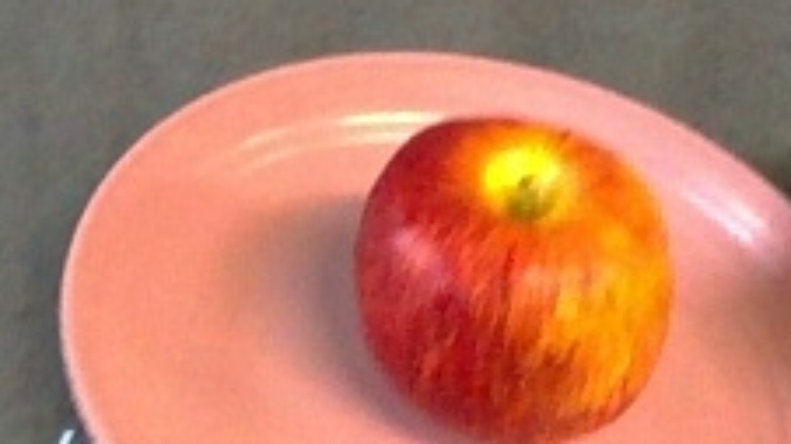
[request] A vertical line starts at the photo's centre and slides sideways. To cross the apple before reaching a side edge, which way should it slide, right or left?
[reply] Right.
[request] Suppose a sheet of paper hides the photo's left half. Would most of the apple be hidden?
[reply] No.
